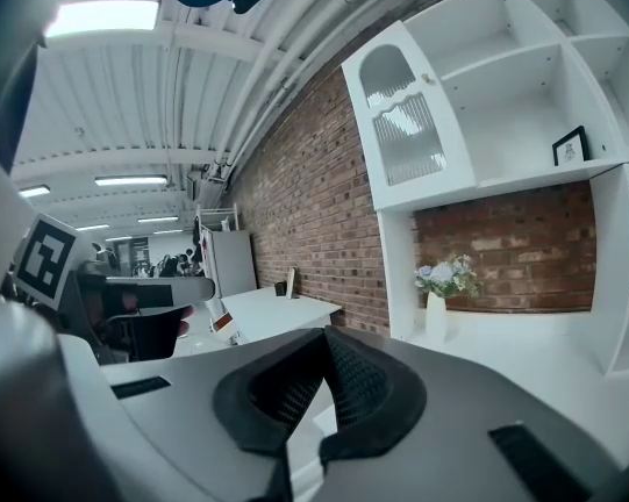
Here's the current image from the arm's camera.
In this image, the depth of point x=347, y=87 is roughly 32.2 inches.
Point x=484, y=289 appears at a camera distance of 19.7 inches.
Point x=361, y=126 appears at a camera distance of 19.4 inches.
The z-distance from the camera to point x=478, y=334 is 17.8 inches.
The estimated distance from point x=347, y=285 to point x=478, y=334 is 29.2 inches.
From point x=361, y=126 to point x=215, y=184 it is 123.4 inches.
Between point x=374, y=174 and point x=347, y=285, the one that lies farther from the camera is point x=347, y=285.
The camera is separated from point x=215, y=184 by 111.3 inches.
